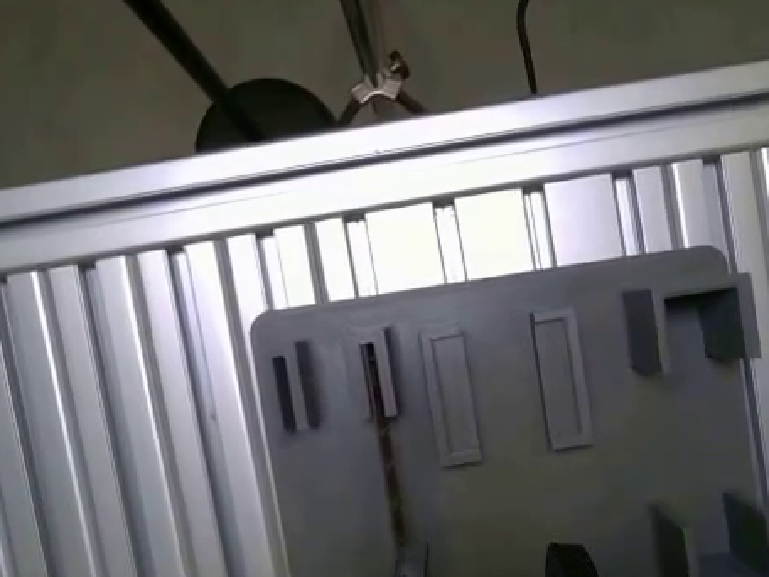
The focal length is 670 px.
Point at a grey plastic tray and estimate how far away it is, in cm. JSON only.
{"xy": [564, 404], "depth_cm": 28.1}
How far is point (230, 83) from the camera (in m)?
1.051
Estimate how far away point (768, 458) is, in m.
0.295
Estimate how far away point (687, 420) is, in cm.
28.7
